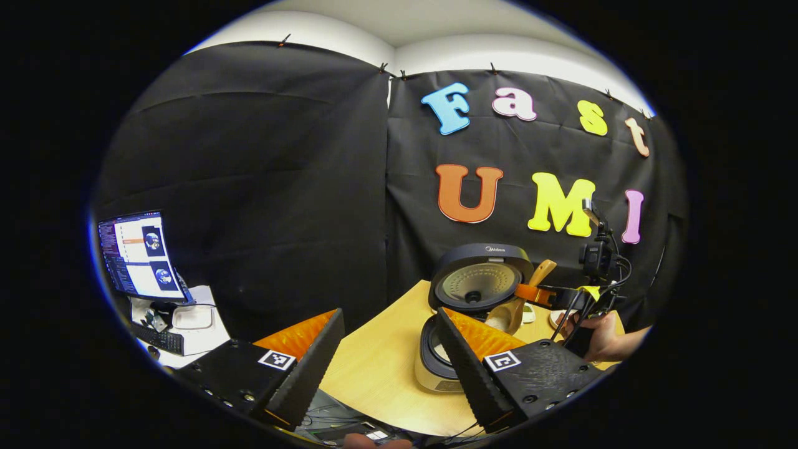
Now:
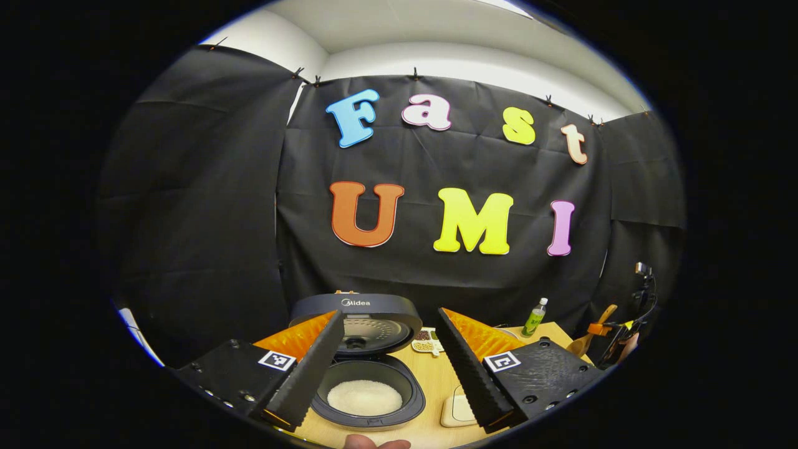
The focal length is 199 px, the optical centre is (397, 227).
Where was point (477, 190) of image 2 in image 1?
[565, 176]
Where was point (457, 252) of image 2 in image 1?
[548, 231]
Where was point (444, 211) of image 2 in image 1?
[537, 193]
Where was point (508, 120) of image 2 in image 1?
[583, 112]
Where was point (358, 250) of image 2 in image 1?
[461, 225]
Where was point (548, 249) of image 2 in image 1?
[622, 235]
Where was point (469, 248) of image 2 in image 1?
[557, 228]
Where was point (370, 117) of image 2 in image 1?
[464, 108]
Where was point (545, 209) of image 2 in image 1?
[621, 197]
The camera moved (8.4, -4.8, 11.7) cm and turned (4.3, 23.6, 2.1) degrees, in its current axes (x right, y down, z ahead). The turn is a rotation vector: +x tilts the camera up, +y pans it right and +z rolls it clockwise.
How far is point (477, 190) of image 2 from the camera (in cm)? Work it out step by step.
In image 1: (565, 176)
Lens distortion: too large to triangulate
Estimated depth ≈ 75.1 cm
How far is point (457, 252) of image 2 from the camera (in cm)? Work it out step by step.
In image 1: (548, 231)
Lens distortion: too large to triangulate
Estimated depth ≈ 77.7 cm
